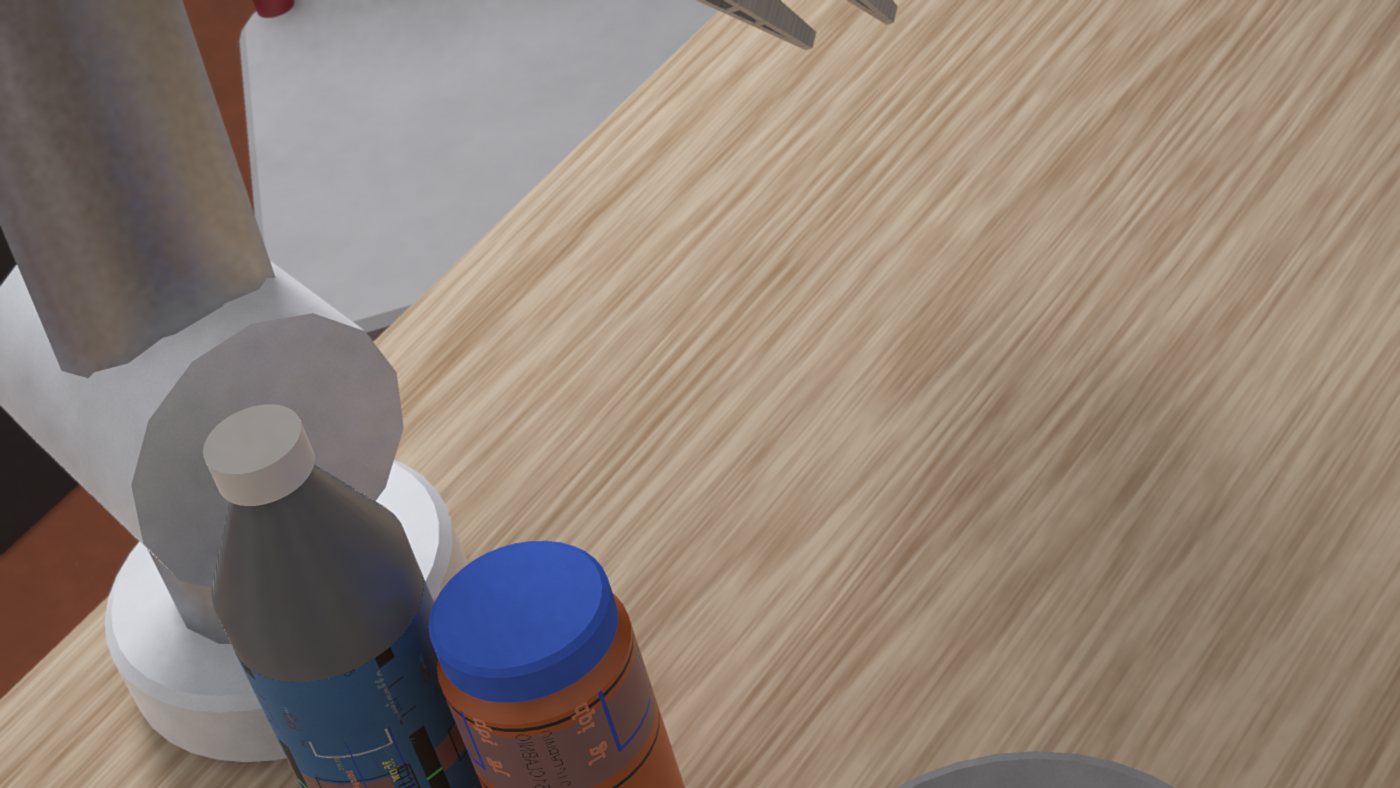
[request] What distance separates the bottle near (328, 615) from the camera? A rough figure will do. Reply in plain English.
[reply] Somewhere near 28 in.
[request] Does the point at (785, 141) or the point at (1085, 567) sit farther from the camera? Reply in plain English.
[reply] the point at (785, 141)
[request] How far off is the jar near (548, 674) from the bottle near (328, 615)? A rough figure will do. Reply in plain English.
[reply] About 3 in, straight-line.
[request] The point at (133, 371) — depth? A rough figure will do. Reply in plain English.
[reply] 30 in from the camera.
